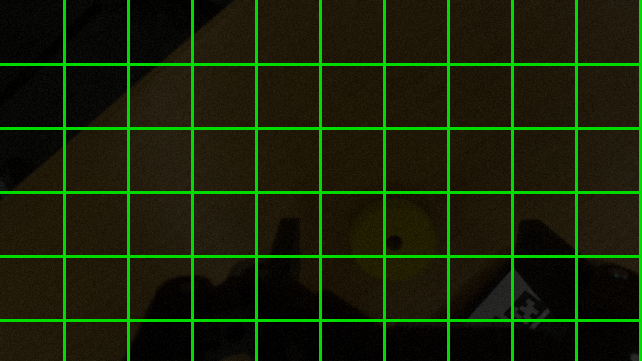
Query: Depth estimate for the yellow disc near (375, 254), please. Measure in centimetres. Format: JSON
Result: {"result_cm": 17.4}
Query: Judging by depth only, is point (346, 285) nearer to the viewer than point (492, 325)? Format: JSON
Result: {"result": false}
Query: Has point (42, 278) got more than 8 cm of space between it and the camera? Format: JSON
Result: {"result": true}
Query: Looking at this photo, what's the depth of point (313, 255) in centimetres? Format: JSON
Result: {"result_cm": 18.3}
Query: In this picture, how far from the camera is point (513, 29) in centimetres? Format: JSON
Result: {"result_cm": 15.2}
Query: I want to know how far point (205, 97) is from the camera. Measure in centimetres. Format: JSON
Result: {"result_cm": 16.2}
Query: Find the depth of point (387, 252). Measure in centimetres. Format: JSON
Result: {"result_cm": 17.3}
